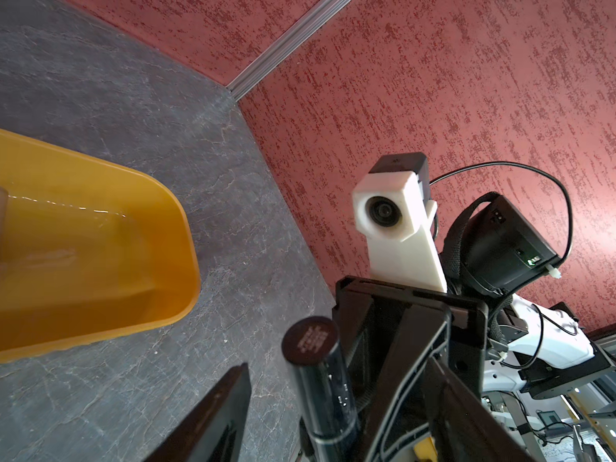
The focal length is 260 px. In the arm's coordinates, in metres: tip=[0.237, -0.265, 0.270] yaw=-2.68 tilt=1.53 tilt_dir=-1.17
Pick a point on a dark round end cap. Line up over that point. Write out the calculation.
Dark round end cap: pixel (310, 340)
Going straight down, the gripper lands at: (337, 376)
Offset right in the image ≈ -0.018 m
Offset up in the image ≈ 0.002 m
Image right, in the arm's axes = (cos(yaw), sin(yaw)) = (cos(-2.68), sin(-2.68)) = (-0.895, -0.445)
Image up, in the arm's axes = (-sin(yaw), cos(yaw)) = (0.445, -0.895)
Move = offset right × image right + offset up × image up = -0.018 × (-0.895, -0.445) + 0.002 × (0.445, -0.895) = (0.017, 0.006) m
New position = tip + move = (0.237, -0.265) + (0.017, 0.006) = (0.254, -0.259) m
Distance to move = √(0.017² + 0.006²) = 0.018 m
Already lined up (within 0.02 m)? 0.018 < 0.02, so yes
